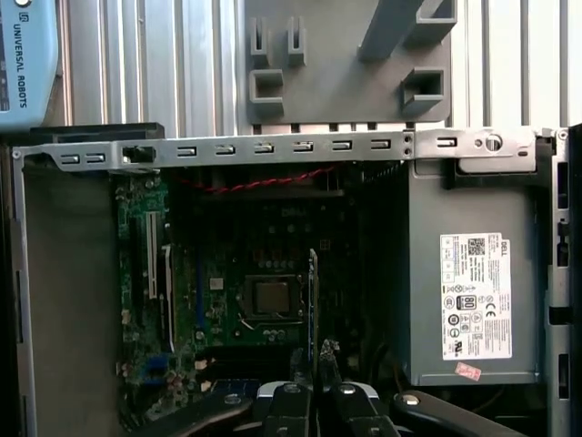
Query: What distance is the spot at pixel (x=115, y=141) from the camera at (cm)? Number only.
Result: 22.6
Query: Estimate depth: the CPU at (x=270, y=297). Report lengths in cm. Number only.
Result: 35.9
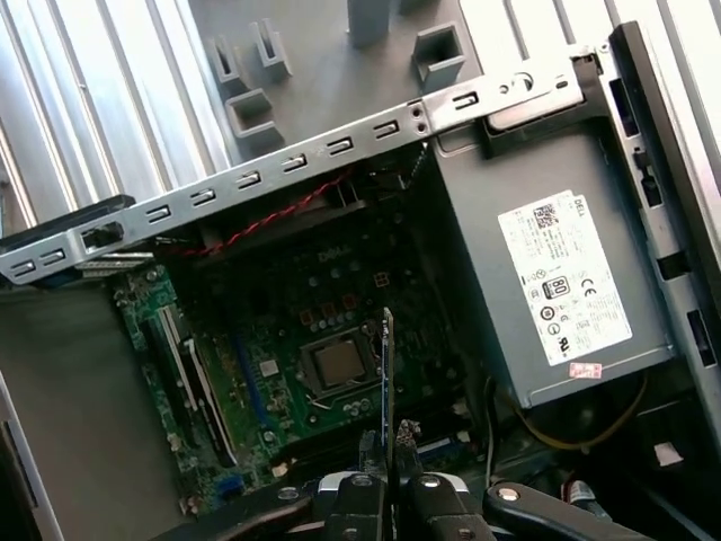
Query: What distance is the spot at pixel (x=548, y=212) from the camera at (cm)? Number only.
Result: 21.3
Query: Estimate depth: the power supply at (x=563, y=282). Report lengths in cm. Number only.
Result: 21.4
